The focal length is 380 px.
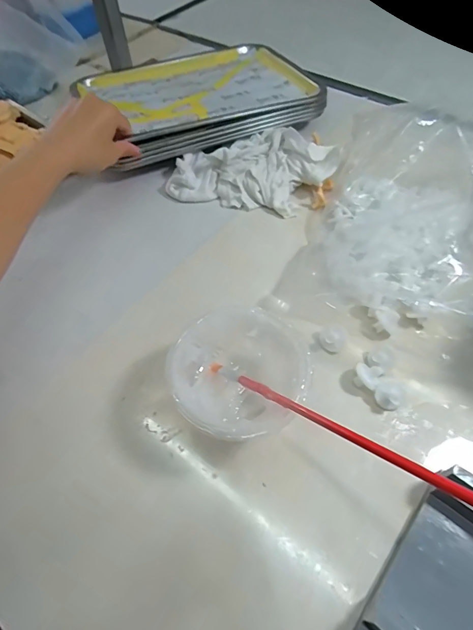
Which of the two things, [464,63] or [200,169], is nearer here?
[200,169]

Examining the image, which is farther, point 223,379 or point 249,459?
point 223,379

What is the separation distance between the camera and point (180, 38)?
0.809 m

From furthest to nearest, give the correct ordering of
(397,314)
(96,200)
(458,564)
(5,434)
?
(96,200) → (397,314) → (5,434) → (458,564)

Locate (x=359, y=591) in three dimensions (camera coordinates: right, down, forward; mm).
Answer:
(87, 195, 267)

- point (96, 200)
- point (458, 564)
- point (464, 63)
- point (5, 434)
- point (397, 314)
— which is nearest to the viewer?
point (458, 564)

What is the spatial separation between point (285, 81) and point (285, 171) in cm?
23.2

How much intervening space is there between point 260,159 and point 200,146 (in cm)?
9.3

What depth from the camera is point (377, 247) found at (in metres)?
0.427

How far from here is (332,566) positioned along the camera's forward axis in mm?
278

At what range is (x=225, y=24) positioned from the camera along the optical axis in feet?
2.754

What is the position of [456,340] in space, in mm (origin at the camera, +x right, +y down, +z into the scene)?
(219, 26, 378)

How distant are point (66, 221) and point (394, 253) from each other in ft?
1.301

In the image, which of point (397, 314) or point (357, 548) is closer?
point (357, 548)

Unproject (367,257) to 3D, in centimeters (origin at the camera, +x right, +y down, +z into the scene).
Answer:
(14.6, -6.4, 42.3)

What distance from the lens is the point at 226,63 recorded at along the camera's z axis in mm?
671

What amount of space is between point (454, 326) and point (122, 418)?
337 mm

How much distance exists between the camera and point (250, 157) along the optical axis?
506 mm

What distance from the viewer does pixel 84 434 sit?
0.334 meters

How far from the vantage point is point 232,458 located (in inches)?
12.71

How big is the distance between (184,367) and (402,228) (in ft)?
1.019

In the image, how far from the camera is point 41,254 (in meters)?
0.459

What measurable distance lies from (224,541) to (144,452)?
97 millimetres
